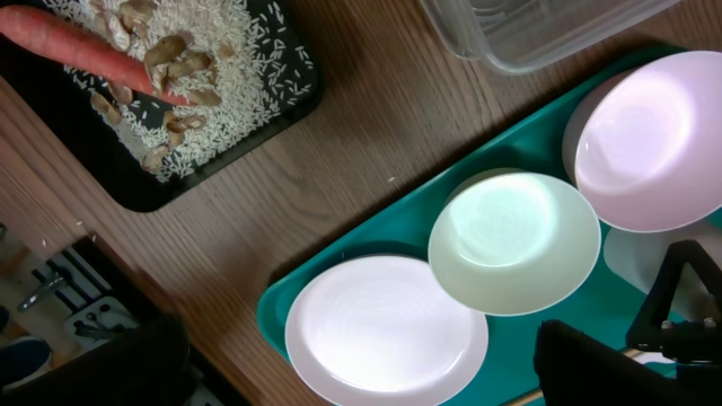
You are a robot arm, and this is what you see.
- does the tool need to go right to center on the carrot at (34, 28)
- No
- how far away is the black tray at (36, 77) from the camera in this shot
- ~0.272 m
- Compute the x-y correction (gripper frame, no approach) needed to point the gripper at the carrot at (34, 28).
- Left by 0.222 m / up by 0.071 m
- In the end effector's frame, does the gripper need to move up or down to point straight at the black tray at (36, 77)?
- Up
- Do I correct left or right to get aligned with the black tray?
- Left
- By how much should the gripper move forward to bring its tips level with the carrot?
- ~0.202 m
